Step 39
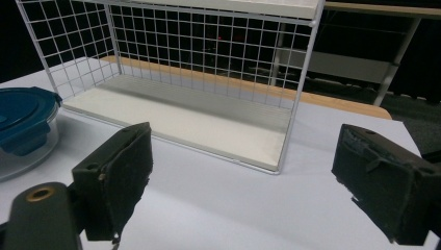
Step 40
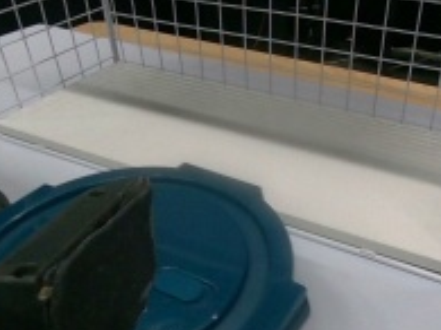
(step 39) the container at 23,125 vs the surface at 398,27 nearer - the container at 23,125
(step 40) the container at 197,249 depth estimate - 22 cm
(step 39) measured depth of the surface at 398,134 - 39 cm
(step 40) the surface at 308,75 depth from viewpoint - 53 cm
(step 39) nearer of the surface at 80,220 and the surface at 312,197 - the surface at 80,220
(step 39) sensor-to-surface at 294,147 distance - 35 cm
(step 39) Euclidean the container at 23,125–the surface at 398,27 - 205 cm
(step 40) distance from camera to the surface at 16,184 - 40 cm
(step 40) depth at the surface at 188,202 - 25 cm
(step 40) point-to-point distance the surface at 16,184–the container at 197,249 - 23 cm
